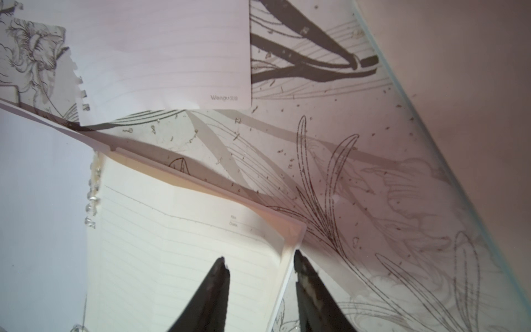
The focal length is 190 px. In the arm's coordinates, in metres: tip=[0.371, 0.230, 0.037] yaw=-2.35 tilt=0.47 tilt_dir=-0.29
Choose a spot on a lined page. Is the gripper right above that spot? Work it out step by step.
Lined page: pixel (161, 54)
Going straight down, the gripper lands at: (271, 245)
Gap right in the picture ~ -0.077 m
Gap up in the picture ~ 0.118 m
Picture right, in the arm's axes = (cos(yaw), sin(yaw)) = (cos(-2.35), sin(-2.35)) = (-0.703, -0.711)
Picture up, in the arm's axes = (-sin(yaw), cos(yaw)) = (0.711, -0.703)
Move = gap right * picture right + gap up * picture up = -0.077 * (-0.703, -0.711) + 0.118 * (0.711, -0.703) = (0.138, -0.028) m
Goal = tip + move = (0.371, 0.230) + (0.138, -0.028) = (0.509, 0.202) m
Length of the move = sqrt(0.138**2 + (-0.028)**2) = 0.141 m
Lined up (within 0.02 m)? 0.141 >= 0.02, so no
